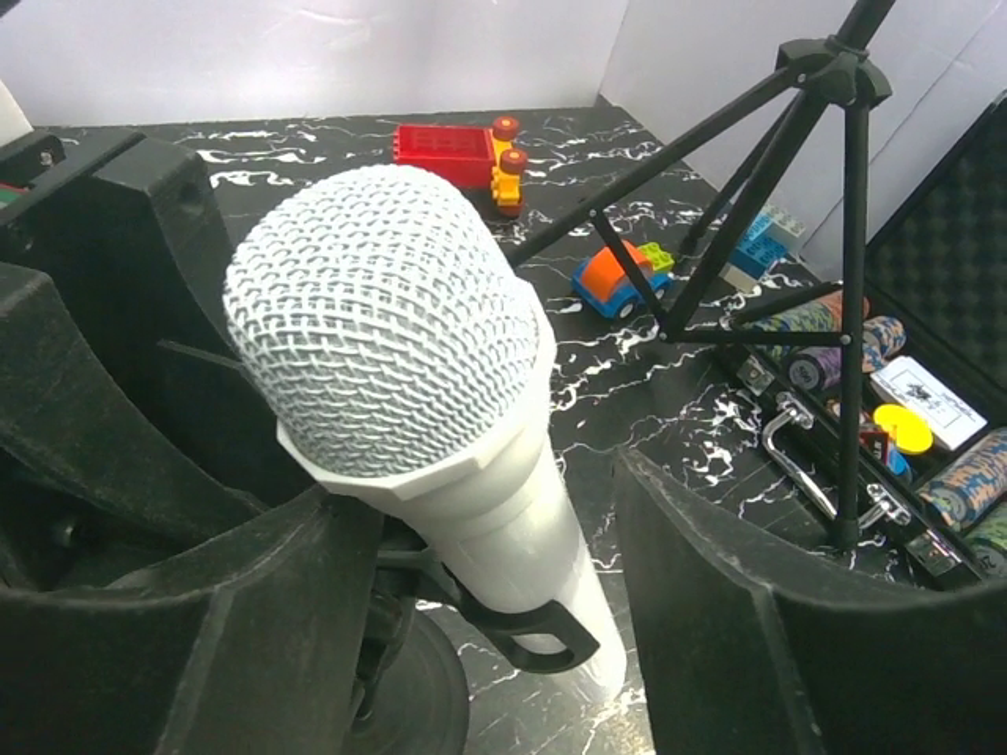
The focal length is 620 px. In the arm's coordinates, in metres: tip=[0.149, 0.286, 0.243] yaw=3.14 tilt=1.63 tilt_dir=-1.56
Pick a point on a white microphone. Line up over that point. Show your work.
White microphone: at (397, 346)
Spot straight below the gripper: (392, 728)
Gap right in the picture: about -0.028 m
Gap up in the picture: about -0.030 m (as if seen from straight overhead; perspective puts the point's pixel above the landing spot)
Picture right, in the arm's axes = (cos(yaw), sin(yaw)) = (cos(3.14), sin(3.14)) = (-1.000, 0.002)
Picture up, in the arm's axes = (-sin(yaw), cos(yaw)) = (-0.002, -1.000)
Move = gap right * picture right + gap up * picture up = -0.028 * (-1.000, 0.002) + (-0.030) * (-0.002, -1.000) = (0.028, 0.030) m
New position = tip + move = (0.149, 0.286) + (0.028, 0.030) = (0.177, 0.316) m
Length of the move = sqrt(0.028^2 + 0.030^2) = 0.041 m
Already lined up (within 0.02 m)? 0.041 >= 0.02, so no
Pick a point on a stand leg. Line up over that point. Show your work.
Stand leg: at (855, 180)
Spot straight below the gripper: (392, 728)
Gap right in the picture: about 0.228 m
Gap up in the picture: about 0.264 m
Picture right, in the arm's axes = (cos(yaw), sin(yaw)) = (cos(3.14), sin(3.14)) = (-1.000, 0.002)
Picture up, in the arm's axes = (-sin(yaw), cos(yaw)) = (-0.002, -1.000)
Move = gap right * picture right + gap up * picture up = 0.228 * (-1.000, 0.002) + 0.264 * (-0.002, -1.000) = (-0.229, -0.264) m
New position = tip + move = (0.149, 0.286) + (-0.229, -0.264) = (-0.080, 0.022) m
Length of the move = sqrt((-0.229)^2 + (-0.264)^2) = 0.349 m
Already lined up (within 0.02 m)? 0.349 >= 0.02, so no
